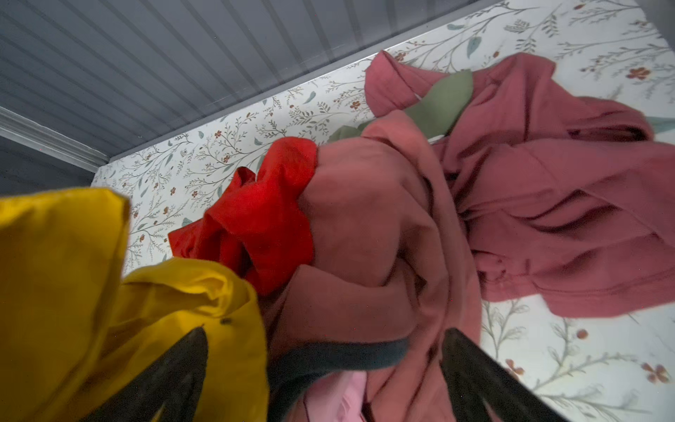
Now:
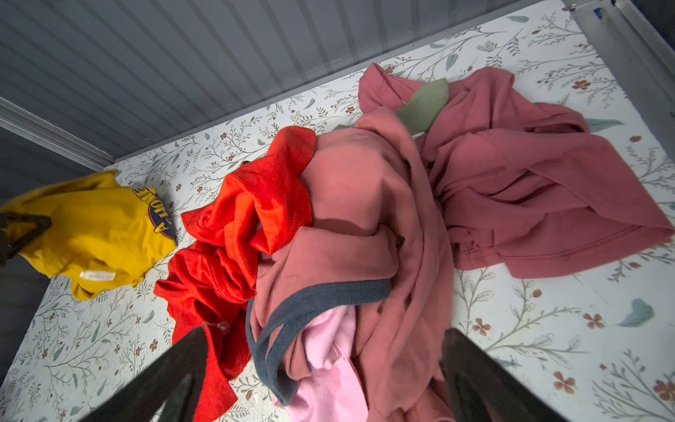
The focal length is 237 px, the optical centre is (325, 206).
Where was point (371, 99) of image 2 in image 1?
[379, 93]
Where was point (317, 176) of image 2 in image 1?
[318, 200]
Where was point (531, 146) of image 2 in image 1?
[586, 162]
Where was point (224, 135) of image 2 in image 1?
[218, 133]
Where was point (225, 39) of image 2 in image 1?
[214, 27]
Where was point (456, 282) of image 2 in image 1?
[483, 316]
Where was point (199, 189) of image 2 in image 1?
[194, 193]
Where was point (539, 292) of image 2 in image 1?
[584, 333]
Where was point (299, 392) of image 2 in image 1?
out of view
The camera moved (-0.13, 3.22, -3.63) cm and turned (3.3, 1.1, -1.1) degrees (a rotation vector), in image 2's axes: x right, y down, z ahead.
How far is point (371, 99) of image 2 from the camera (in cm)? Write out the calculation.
Match in image 1: (379, 93)
Lens distortion: small, but non-square pixels can throw off triangulation
Depth ≈ 36.8 cm
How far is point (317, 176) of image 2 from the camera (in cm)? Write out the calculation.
Match in image 1: (318, 200)
Lens distortion: small
With the camera's turn undone = (318, 200) rotated by (-3.3, -1.1, 1.1) degrees = (313, 213)
Disparity in y = 213 - 176 = 37 px
Pixels from centre = 213 - 206 = 7 px
Depth = (focal length × move down - pixels from centre × move ahead) / disparity = (237 × 3.22 - 7 × (-3.63)) / 37 = (763.14 - (-25.41)) / 37 = 788.55 / 37 = 21.3 cm
